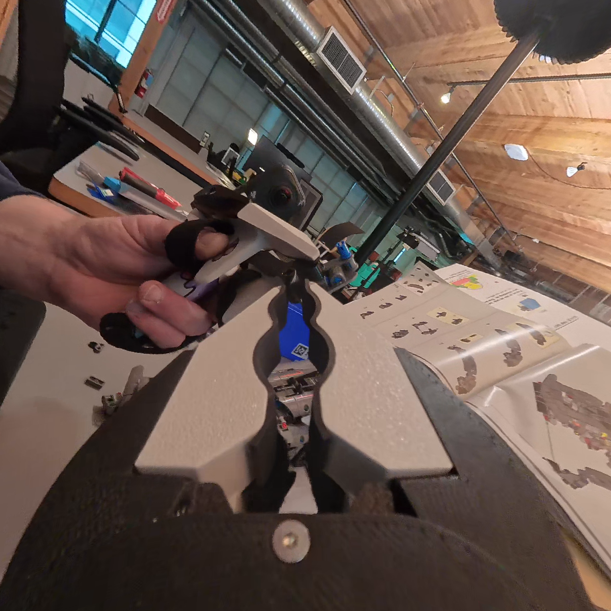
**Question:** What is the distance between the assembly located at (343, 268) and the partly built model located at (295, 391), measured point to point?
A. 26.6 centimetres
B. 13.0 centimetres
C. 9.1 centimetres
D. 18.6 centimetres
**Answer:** A. 26.6 centimetres

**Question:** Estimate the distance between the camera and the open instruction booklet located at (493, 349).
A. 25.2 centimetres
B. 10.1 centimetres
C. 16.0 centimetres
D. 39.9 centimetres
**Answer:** D. 39.9 centimetres

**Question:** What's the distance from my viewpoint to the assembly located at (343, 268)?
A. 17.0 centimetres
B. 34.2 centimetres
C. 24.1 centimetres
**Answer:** A. 17.0 centimetres

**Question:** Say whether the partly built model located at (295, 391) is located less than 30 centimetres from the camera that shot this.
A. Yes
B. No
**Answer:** B. No

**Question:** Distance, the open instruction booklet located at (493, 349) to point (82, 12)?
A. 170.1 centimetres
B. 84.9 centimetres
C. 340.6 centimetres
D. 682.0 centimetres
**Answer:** D. 682.0 centimetres

